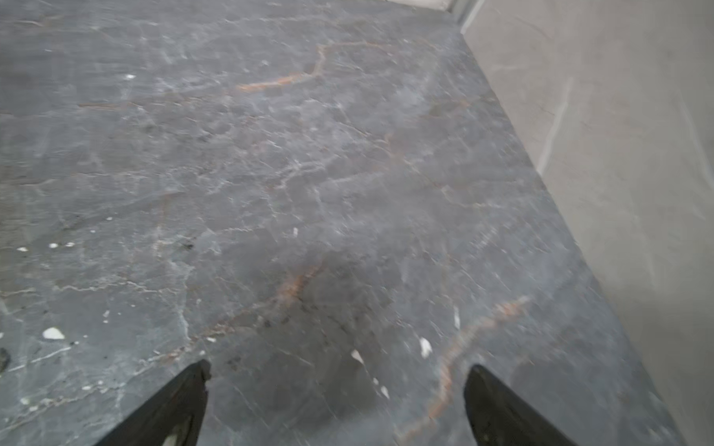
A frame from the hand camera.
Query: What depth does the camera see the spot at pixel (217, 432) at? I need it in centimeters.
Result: Looks like 12.8 centimeters.
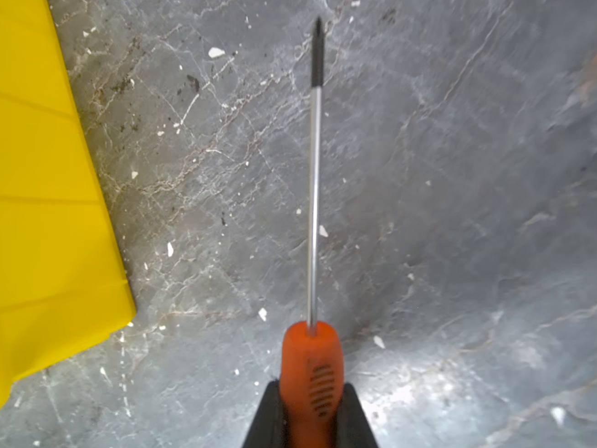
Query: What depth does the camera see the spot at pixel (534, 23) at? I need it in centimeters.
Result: Looks like 12.7 centimeters.
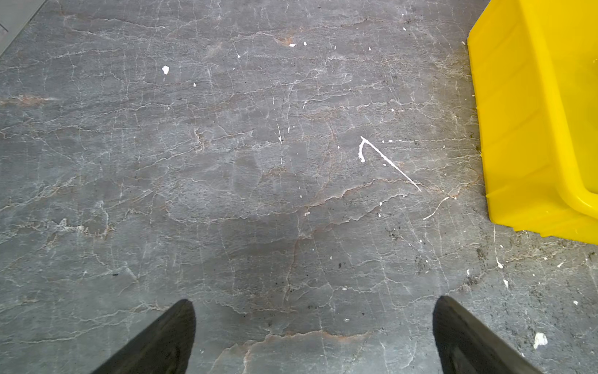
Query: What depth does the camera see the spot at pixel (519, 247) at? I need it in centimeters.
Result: Looks like 19.1 centimeters.
